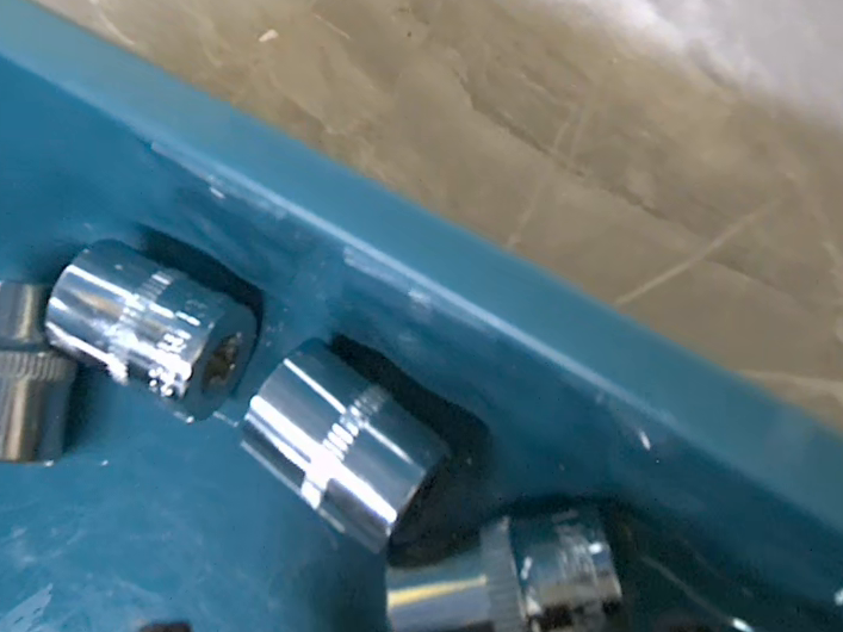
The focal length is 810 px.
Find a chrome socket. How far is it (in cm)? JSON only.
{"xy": [514, 606], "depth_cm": 10.2}
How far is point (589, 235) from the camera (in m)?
0.128
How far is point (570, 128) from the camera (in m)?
0.133
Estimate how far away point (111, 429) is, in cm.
12.9
